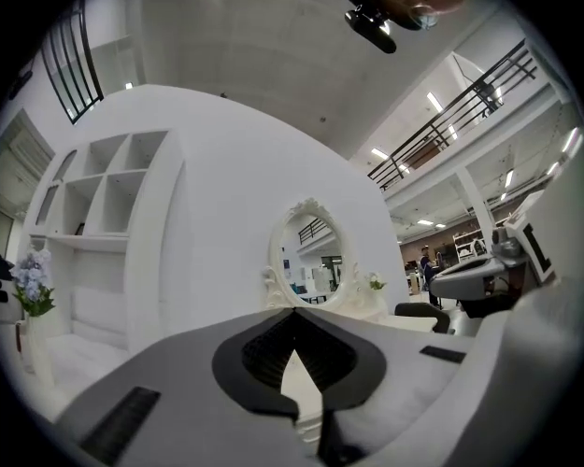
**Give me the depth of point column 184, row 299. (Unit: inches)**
21.3 inches

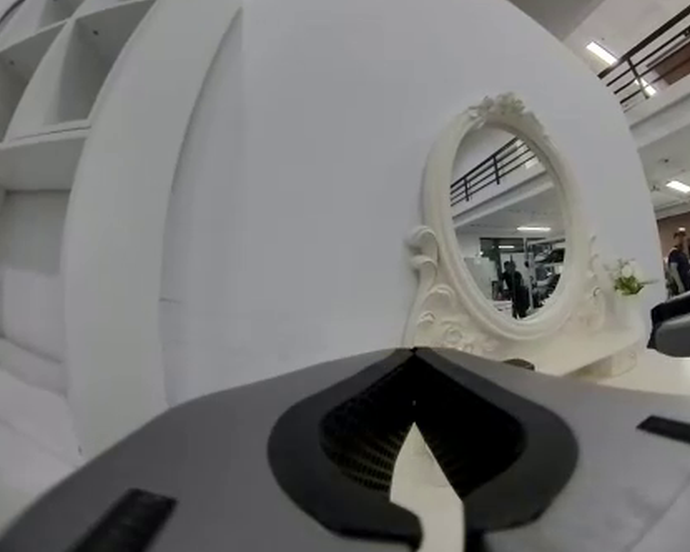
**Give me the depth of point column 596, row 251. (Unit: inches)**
21.3 inches

